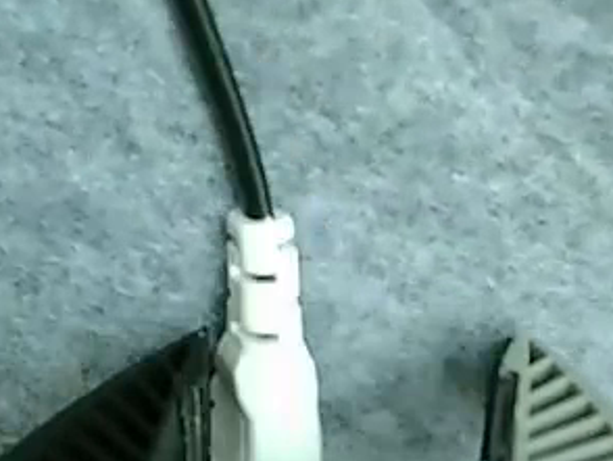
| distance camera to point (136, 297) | 12.4 cm |
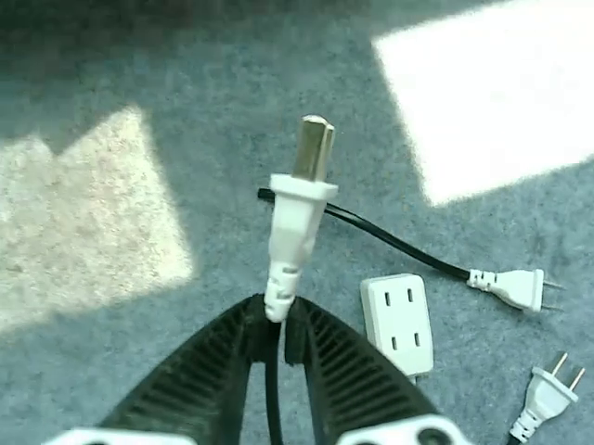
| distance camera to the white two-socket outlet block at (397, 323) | 21.2 cm |
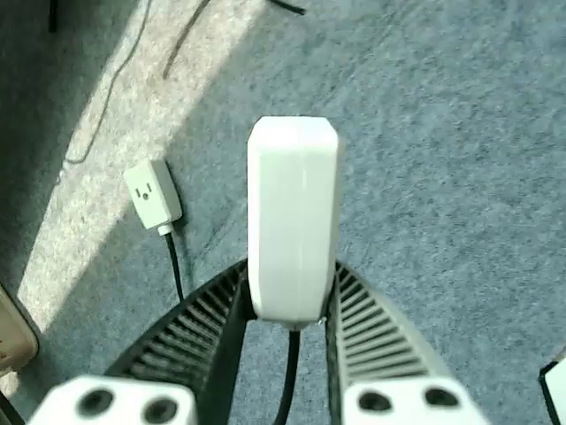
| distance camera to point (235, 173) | 29.4 cm |
